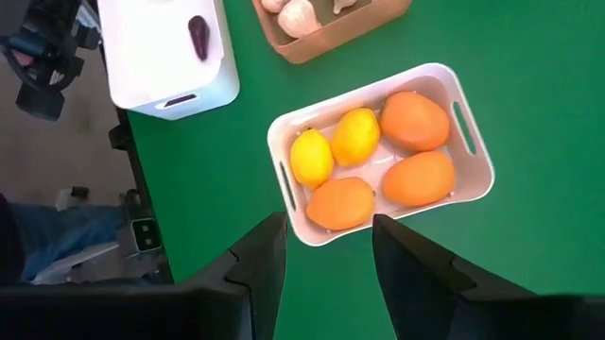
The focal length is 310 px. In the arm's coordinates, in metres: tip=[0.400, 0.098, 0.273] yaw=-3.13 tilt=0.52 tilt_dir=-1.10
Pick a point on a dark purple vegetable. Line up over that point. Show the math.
Dark purple vegetable: at (198, 26)
Where the gripper would land: (369, 209)
Error right in the image ≈ -0.191 m
Error up in the image ≈ 0.216 m
Image right, in the arm's axes = (cos(yaw), sin(yaw)) = (cos(-3.13), sin(-3.13)) = (-1.000, -0.012)
Image up, in the arm's axes = (-sin(yaw), cos(yaw)) = (0.012, -1.000)
Move = error right × image right + error up × image up = -0.191 × (-1.000, -0.012) + 0.216 × (0.012, -1.000) = (0.194, -0.214) m
Goal = tip + move = (0.400, 0.098) + (0.194, -0.214) = (0.594, -0.116) m
Length of the move = √(0.194² + (-0.214)²) = 0.289 m
Lined up to begin with (within 0.02 m)? 0.289 ≥ 0.02, so no
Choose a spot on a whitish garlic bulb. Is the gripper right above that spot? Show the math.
Whitish garlic bulb: at (297, 18)
Where the gripper would land: (369, 209)
Error right in the image ≈ -0.079 m
Error up in the image ≈ 0.231 m
Image right, in the arm's axes = (cos(yaw), sin(yaw)) = (cos(-3.13), sin(-3.13)) = (-1.000, -0.012)
Image up, in the arm's axes = (-sin(yaw), cos(yaw)) = (0.012, -1.000)
Move = error right × image right + error up × image up = -0.079 × (-1.000, -0.012) + 0.231 × (0.012, -1.000) = (0.082, -0.230) m
Goal = tip + move = (0.400, 0.098) + (0.082, -0.230) = (0.482, -0.132) m
Length of the move = √(0.082² + (-0.230)²) = 0.244 m
Lined up (within 0.02 m)? 0.244 ≥ 0.02, so no
